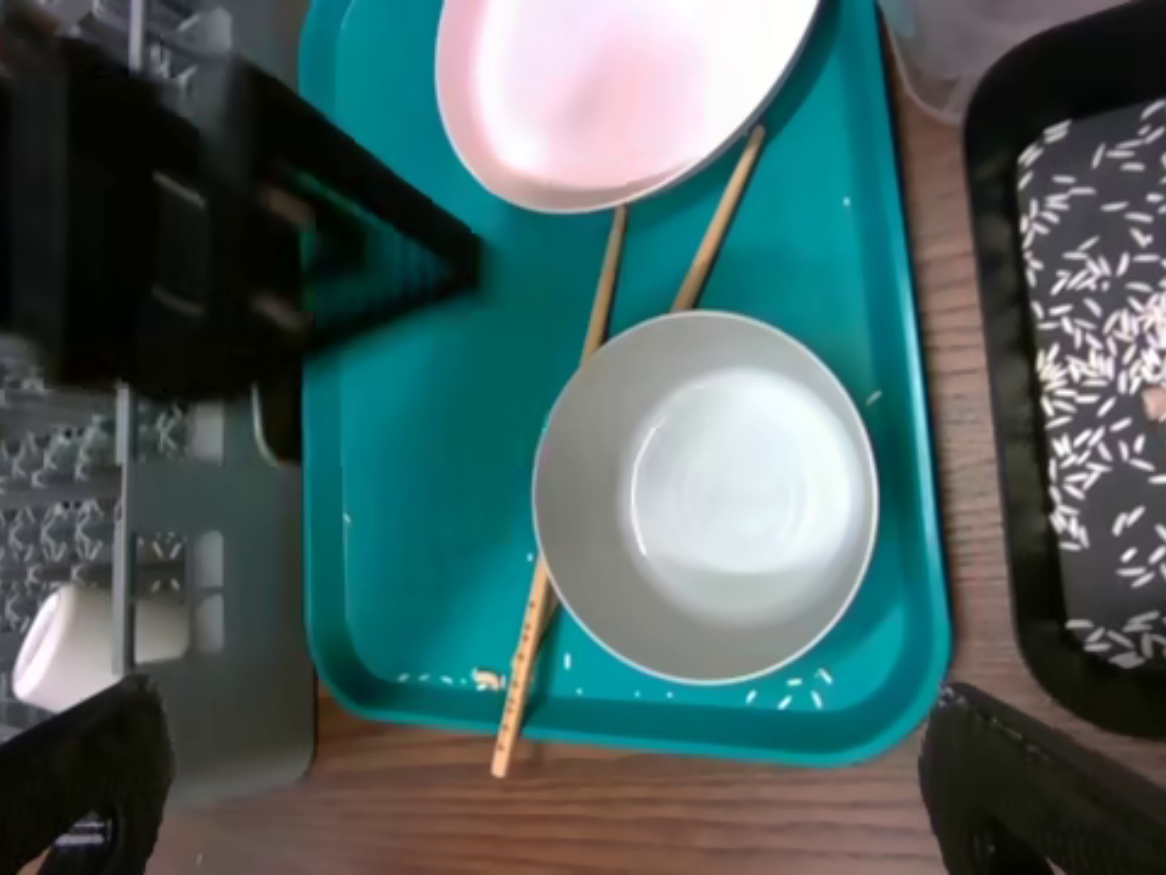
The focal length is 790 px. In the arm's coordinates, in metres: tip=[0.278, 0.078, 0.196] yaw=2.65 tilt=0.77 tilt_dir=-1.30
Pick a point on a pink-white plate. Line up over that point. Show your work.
Pink-white plate: pixel (601, 93)
Spot straight below the gripper: (859, 601)
Error right in the picture ≈ -0.106 m
Error up in the picture ≈ 0.205 m
Picture right, in the arm's axes = (cos(yaw), sin(yaw)) = (cos(2.65), sin(2.65)) = (-0.882, 0.472)
Picture up, in the arm's axes = (-sin(yaw), cos(yaw)) = (-0.472, -0.882)
Move = error right × picture right + error up × picture up = -0.106 × (-0.882, 0.472) + 0.205 × (-0.472, -0.882) = (-0.003, -0.231) m
New position = tip + move = (0.278, 0.078) + (-0.003, -0.231) = (0.275, -0.153) m
Length of the move = √((-0.003)² + (-0.231)²) = 0.231 m
Lined up before the move (within 0.02 m)? 0.231 ≥ 0.02, so no
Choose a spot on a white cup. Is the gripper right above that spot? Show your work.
White cup: pixel (66, 672)
Spot straight below the gripper: (859, 601)
Error right in the picture ≈ -0.335 m
Error up in the picture ≈ -0.050 m
Picture right, in the arm's axes = (cos(yaw), sin(yaw)) = (cos(2.65), sin(2.65)) = (-0.882, 0.472)
Picture up, in the arm's axes = (-sin(yaw), cos(yaw)) = (-0.472, -0.882)
Move = error right × picture right + error up × picture up = -0.335 × (-0.882, 0.472) + (-0.050) × (-0.472, -0.882) = (0.319, -0.114) m
New position = tip + move = (0.278, 0.078) + (0.319, -0.114) = (0.597, -0.036) m
Length of the move = √(0.319² + (-0.114)²) = 0.339 m
Lined up (within 0.02 m)? 0.339 ≥ 0.02, so no
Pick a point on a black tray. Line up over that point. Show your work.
Black tray: pixel (1162, 47)
Spot straight below the gripper: (859, 601)
Error right in the picture ≈ 0.081 m
Error up in the picture ≈ 0.152 m
Picture right, in the arm's axes = (cos(yaw), sin(yaw)) = (cos(2.65), sin(2.65)) = (-0.882, 0.472)
Picture up, in the arm's axes = (-sin(yaw), cos(yaw)) = (-0.472, -0.882)
Move = error right × picture right + error up × picture up = 0.081 × (-0.882, 0.472) + 0.152 × (-0.472, -0.882) = (-0.143, -0.096) m
New position = tip + move = (0.278, 0.078) + (-0.143, -0.096) = (0.135, -0.018) m
Length of the move = √((-0.143)² + (-0.096)²) = 0.172 m
Lined up before the move (within 0.02 m)? 0.172 ≥ 0.02, so no
